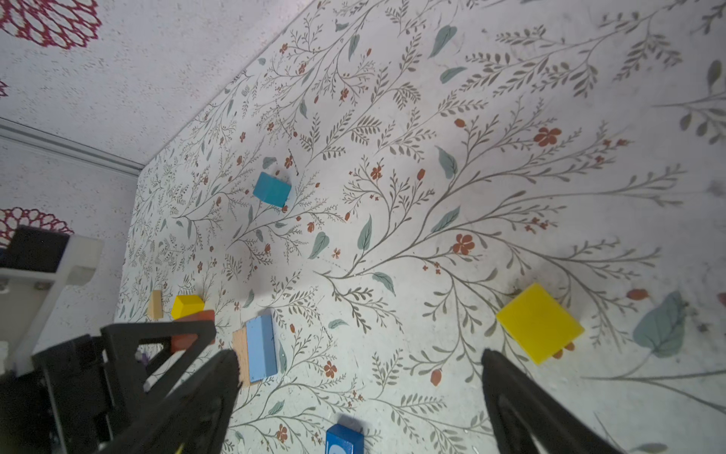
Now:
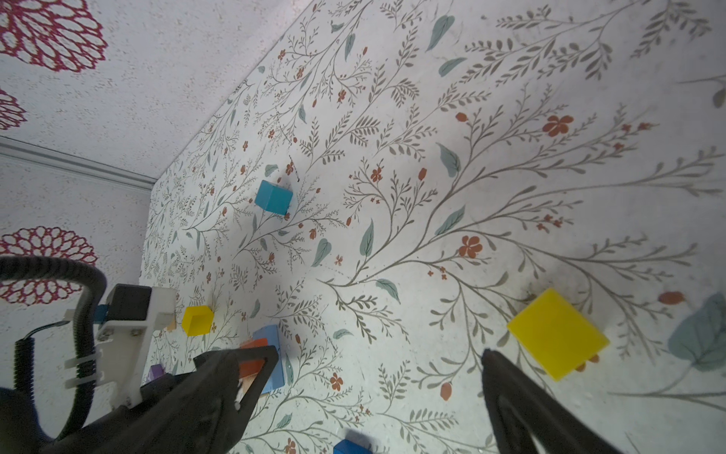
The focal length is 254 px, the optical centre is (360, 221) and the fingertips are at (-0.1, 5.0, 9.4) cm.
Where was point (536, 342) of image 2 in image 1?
[520, 332]
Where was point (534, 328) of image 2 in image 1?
[519, 319]
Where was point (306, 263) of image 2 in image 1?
[303, 255]
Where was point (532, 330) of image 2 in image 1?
[518, 320]
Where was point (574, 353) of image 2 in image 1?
[553, 341]
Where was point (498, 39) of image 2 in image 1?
[497, 53]
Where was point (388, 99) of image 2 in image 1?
[390, 100]
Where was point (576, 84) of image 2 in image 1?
[565, 100]
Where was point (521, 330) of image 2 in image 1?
[507, 320]
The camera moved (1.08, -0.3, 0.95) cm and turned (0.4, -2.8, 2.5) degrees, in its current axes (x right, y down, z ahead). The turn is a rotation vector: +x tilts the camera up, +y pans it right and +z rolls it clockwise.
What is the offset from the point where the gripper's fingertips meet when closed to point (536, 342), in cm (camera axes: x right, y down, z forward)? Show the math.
Same point in image 1: (520, 332)
Lens distortion: small, but non-square pixels can throw off triangulation
Depth ≈ 12.6 cm
Right of the camera ≈ 8.8 cm
Down from the camera ≈ 5.7 cm
Offset = (right, down, depth) - fingertips = (8.8, 5.7, 12.6) - (-0.1, 5.0, 9.4) = (8.9, 0.7, 3.2) cm
If I closed now, would that point be between the fingertips? no
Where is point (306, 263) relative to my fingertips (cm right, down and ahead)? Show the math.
Same point in image 1: (303, 255)
Lens distortion: small
Corrected for the turn = (303, 255) rotated by (-0.4, 2.8, -2.5) degrees = (317, 259)
Parallax in x = 317 - 306 = 11 px
Pixels from centre = 317 - 360 = -43 px
Depth = (focal length × move right - pixels from centre × move ahead) / parallax = (254 × 1.08 - (-43) × 0.95) / 11 = (274.32 - (-40.85)) / 11 = 315.17 / 11 = 28.7 cm
Right of the camera ≈ -6.1 cm
Down from the camera ≈ 4.5 cm
Offset = (right, down, depth) - fingertips = (-6.1, 4.5, 28.7) - (-0.1, 5.0, 9.4) = (-6.0, -0.5, 19.3) cm
If I closed now, would that point be between the fingertips? no
